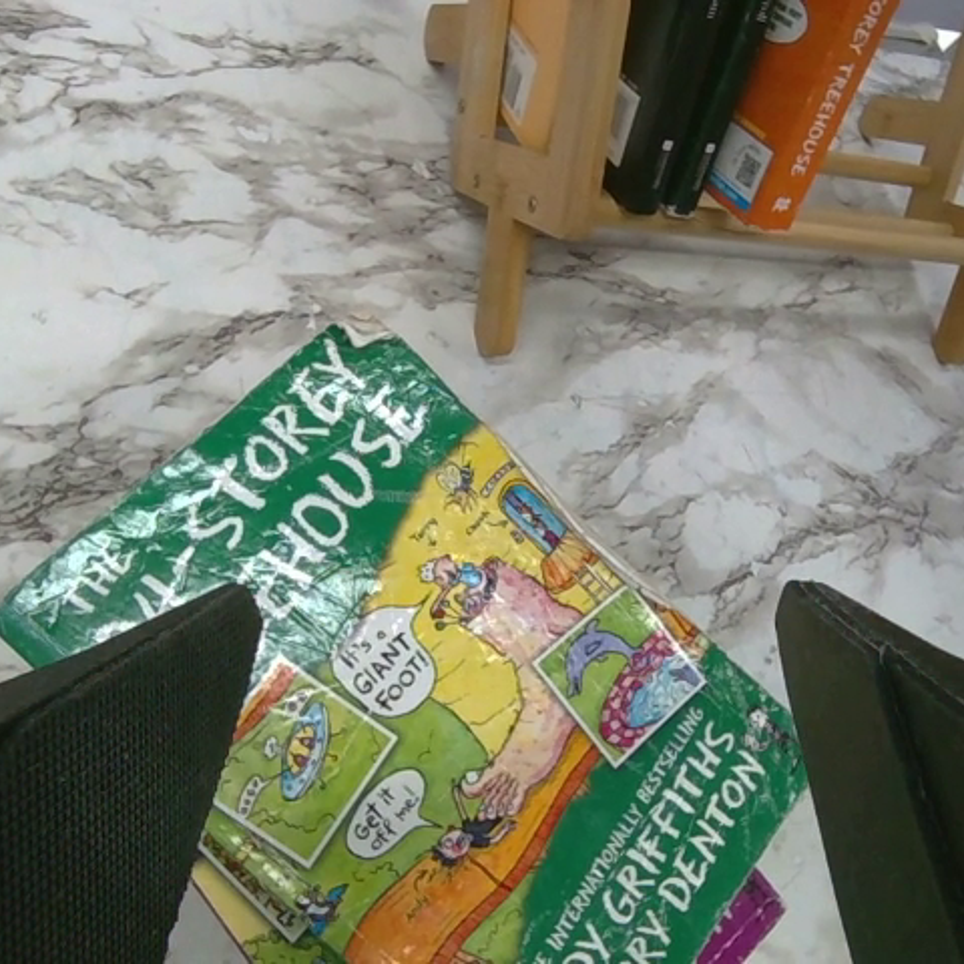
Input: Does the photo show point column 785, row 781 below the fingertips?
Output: yes
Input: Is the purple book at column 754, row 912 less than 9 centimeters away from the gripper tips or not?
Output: no
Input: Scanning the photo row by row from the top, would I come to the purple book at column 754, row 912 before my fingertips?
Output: no
